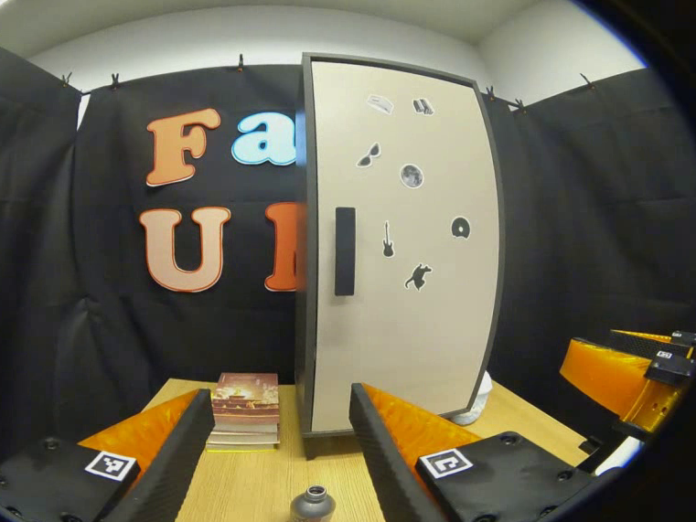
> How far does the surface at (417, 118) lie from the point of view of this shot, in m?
about 0.47 m
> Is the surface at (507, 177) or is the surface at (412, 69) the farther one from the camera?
the surface at (507, 177)
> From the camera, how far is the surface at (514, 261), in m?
about 1.15 m
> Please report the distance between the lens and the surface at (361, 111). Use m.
about 0.45 m
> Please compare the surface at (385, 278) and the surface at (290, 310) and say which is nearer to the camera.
the surface at (385, 278)
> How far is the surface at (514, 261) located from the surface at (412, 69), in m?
about 1.01 m
